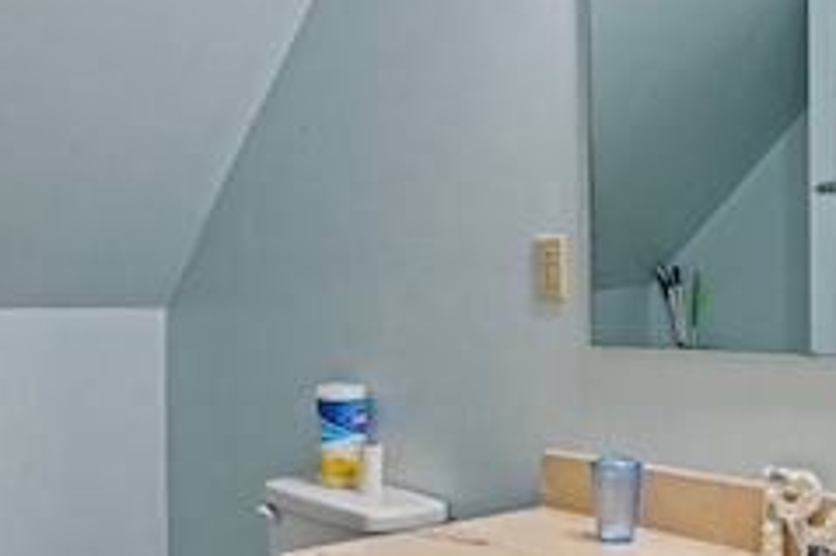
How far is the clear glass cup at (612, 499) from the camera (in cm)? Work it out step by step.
Edges: (616, 453), (616, 544)
Actual size ≈ 13.4 cm
Apparent size = 544 − 453 = 91 px
Focal length ≈ 1030 px
Distance = focal length × actual size ÷ apparent size = 1030 × 13.4 ÷ 91 = 151.7 cm
